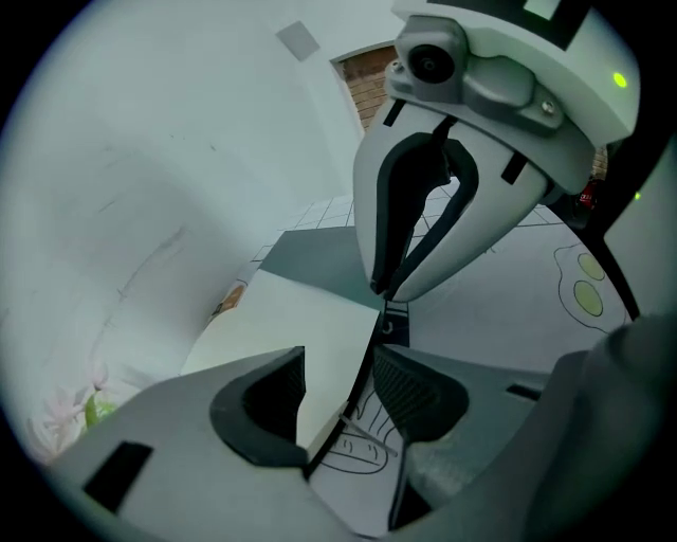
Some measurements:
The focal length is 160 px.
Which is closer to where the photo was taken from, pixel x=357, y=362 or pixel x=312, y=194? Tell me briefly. Pixel x=357, y=362 is nearer.
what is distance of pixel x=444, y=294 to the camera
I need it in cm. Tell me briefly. Around 14.3 cm.
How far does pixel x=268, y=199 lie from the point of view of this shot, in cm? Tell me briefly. That's 40.0 cm.
